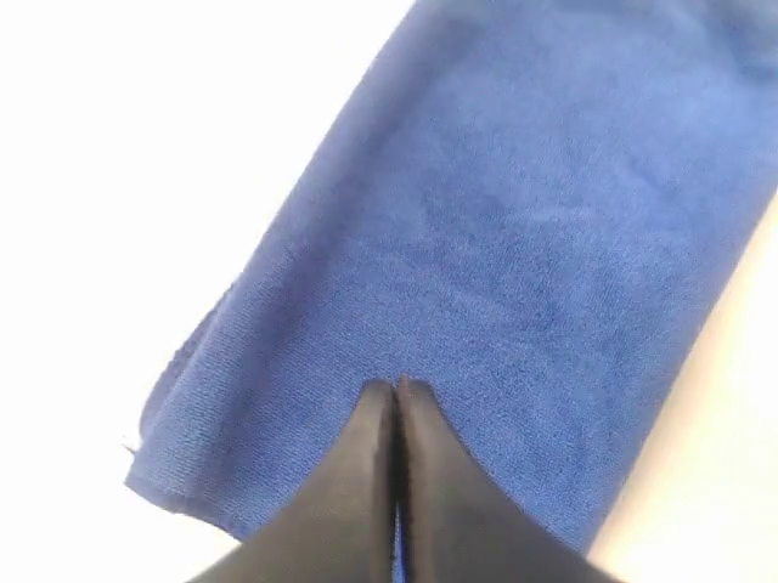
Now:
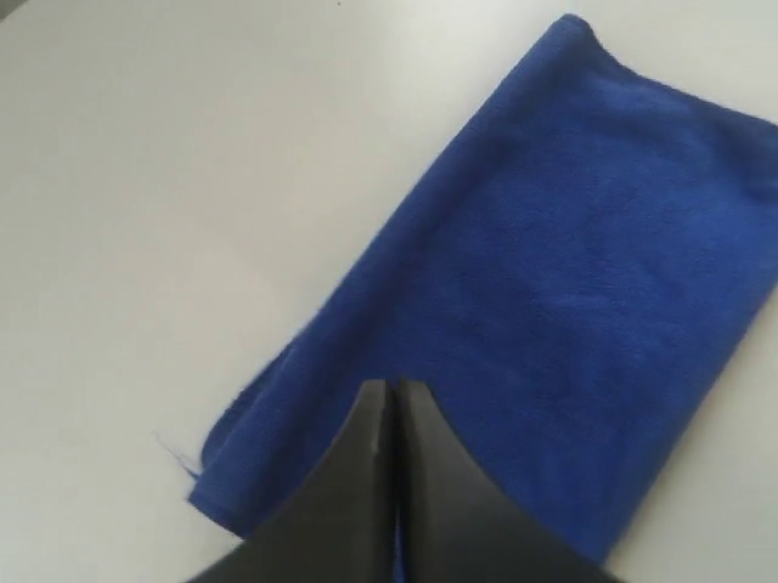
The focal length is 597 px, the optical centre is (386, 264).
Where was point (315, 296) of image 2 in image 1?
[250, 233]
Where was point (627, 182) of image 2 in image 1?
[608, 70]
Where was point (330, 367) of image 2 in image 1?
[273, 315]
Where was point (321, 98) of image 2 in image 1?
out of view
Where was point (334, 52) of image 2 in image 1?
out of view
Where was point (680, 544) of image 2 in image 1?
[686, 477]
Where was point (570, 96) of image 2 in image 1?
out of view
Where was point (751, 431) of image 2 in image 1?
[758, 345]
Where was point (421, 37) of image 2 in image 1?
out of view
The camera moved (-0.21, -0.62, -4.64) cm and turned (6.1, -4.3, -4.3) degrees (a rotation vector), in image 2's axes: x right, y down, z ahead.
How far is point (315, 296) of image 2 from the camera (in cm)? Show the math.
Match in image 1: (250, 233)
Lens distortion: small
With the camera's turn undone = (250, 233) rotated by (-6.1, 4.3, 4.3) degrees = (297, 288)
Disparity in x = 297 - 315 = -18 px
Pixels from centre = 297 - 386 = -89 px
Depth = (focal length × move right - pixels from centre × move ahead) / disparity = (597 × (-0.21) - (-89) × (-4.64)) / (-18) = (-125.37 - 412.96) / (-18) = -538.33 / (-18) = 29.9 cm
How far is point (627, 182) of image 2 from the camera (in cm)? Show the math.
Match in image 1: (608, 70)
Lens distortion: small
With the camera's turn undone = (608, 70) rotated by (-6.1, 4.3, 4.3) degrees = (665, 152)
Disparity in x = 665 - 627 = 38 px
Pixels from centre = 665 - 386 = 279 px
Depth = (focal length × move right - pixels from centre × move ahead) / disparity = (597 × (-0.21) - 279 × (-4.64)) / 38 = (-125.37 - (-1294.56)) / 38 = 1169.19 / 38 = 30.8 cm
